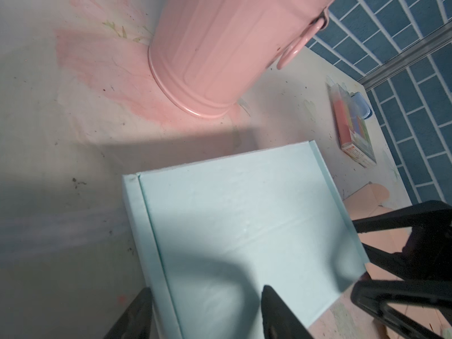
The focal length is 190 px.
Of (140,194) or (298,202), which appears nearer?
(140,194)

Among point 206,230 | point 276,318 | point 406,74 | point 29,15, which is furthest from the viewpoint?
point 406,74

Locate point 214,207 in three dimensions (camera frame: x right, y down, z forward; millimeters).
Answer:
(-7, 20, 104)

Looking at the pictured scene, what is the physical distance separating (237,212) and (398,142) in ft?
2.439

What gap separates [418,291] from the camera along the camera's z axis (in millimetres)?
105

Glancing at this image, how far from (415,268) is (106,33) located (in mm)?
305

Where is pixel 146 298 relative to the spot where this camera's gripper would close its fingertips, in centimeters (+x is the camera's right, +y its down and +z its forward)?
(-2.5, -0.5, -1.2)

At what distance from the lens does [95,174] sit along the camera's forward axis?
0.370 feet

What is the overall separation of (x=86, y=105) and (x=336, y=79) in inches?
21.21

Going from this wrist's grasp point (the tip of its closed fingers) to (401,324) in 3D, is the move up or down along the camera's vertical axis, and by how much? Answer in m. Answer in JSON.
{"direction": "down", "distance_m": 0.024}

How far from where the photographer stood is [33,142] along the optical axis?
0.325 ft

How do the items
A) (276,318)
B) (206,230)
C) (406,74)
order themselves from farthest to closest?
(406,74), (206,230), (276,318)

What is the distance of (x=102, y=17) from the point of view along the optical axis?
0.511 feet

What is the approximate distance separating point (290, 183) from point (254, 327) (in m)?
0.090

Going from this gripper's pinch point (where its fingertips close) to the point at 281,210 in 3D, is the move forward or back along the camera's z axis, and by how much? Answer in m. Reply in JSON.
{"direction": "forward", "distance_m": 0.042}

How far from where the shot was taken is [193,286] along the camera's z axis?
8.2cm

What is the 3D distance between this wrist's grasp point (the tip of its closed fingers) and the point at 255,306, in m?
0.027

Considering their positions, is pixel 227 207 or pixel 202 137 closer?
pixel 227 207

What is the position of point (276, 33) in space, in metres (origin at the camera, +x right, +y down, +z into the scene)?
(0.030, -0.079, 0.130)

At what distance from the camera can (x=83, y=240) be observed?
9.7 centimetres

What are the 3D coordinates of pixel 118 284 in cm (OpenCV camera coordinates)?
(-6.3, 6.3, 10.0)

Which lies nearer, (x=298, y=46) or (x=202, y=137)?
(x=298, y=46)

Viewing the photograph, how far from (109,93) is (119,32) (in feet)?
0.196

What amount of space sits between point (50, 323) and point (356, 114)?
0.528m

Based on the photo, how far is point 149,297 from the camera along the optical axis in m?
0.079

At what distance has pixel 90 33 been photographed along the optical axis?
0.473ft

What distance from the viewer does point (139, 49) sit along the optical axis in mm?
168
